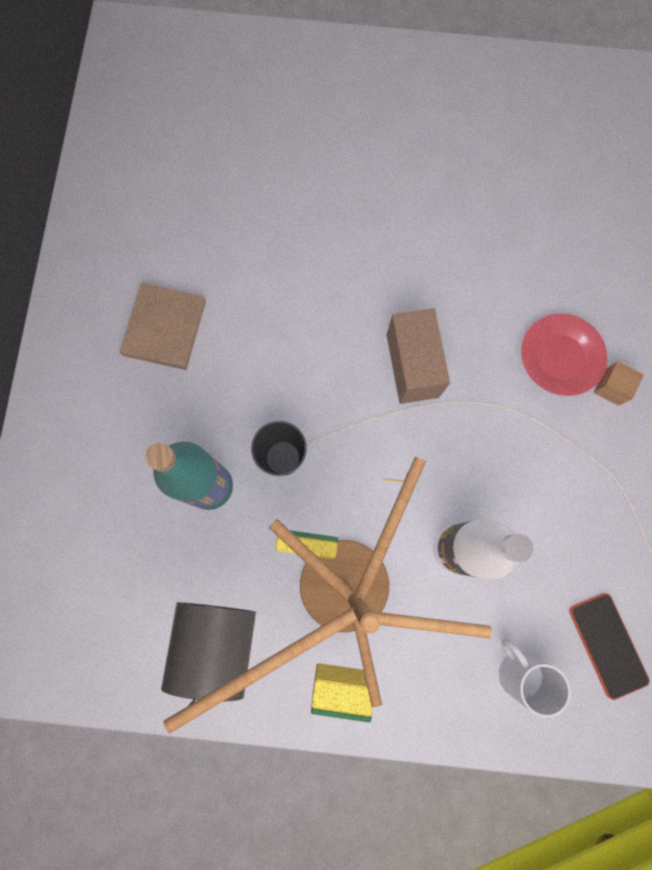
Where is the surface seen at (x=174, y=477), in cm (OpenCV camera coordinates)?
(-18.2, 5.0, 70.9)

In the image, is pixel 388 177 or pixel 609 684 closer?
pixel 609 684

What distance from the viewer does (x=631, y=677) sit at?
0.887 metres

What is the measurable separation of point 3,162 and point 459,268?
740 millimetres

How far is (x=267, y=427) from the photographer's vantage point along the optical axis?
2.881 ft

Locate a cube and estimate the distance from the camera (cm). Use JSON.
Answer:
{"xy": [619, 383], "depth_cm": 93.7}

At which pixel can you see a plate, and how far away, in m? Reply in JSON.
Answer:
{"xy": [564, 354], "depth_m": 0.989}

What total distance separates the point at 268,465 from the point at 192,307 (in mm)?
293

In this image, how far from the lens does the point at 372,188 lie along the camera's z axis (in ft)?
3.451

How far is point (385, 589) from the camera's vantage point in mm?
904

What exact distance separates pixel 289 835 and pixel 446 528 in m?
1.297

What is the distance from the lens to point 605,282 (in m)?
1.020

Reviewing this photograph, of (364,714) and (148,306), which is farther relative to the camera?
(148,306)

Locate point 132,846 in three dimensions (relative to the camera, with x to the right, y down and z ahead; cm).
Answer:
(-54.9, 116.4, 167.3)

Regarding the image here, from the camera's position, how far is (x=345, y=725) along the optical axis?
878 mm

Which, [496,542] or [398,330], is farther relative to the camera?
[398,330]

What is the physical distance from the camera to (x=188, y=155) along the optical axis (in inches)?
41.83

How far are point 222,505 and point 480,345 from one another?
1.655ft

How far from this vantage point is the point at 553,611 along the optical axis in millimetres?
912
